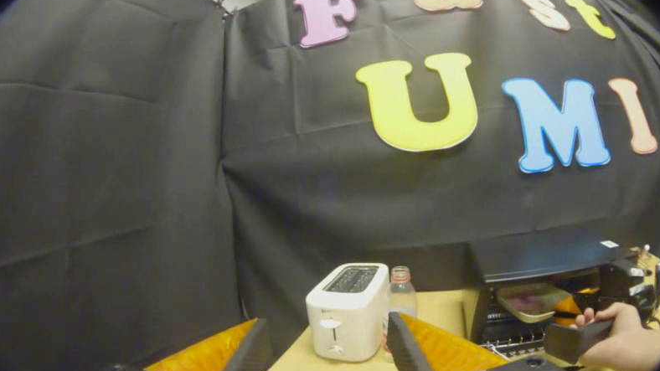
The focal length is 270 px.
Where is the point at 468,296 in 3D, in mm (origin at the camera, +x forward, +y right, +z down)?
(476, 303, 266)

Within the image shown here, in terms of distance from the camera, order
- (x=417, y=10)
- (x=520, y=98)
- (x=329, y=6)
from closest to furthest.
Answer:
1. (x=520, y=98)
2. (x=417, y=10)
3. (x=329, y=6)

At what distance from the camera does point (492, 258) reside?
433 mm

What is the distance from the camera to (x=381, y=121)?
73.9cm

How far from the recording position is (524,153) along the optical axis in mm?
606

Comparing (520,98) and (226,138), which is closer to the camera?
(520,98)

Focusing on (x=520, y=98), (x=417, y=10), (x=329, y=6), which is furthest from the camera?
(x=329, y=6)

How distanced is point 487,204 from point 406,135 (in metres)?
0.314

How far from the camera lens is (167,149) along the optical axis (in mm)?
660

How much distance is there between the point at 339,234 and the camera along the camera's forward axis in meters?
0.778

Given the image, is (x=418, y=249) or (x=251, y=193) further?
(x=251, y=193)

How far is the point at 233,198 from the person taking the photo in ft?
2.773

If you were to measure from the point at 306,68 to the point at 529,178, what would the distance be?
2.687 ft

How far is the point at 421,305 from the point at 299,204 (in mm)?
491

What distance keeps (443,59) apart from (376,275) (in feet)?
2.381

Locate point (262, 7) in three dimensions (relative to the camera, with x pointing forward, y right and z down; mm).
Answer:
(1000, -311, -986)

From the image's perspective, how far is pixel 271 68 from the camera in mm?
907

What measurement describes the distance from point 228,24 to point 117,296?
1.317 meters

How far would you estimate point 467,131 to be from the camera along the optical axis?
2.141ft

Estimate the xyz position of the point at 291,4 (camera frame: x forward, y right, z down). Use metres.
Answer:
(0.951, -0.165, -0.943)

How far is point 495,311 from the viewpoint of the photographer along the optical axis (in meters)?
0.377

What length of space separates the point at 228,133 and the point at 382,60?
59.5 cm

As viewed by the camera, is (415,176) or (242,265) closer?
(415,176)
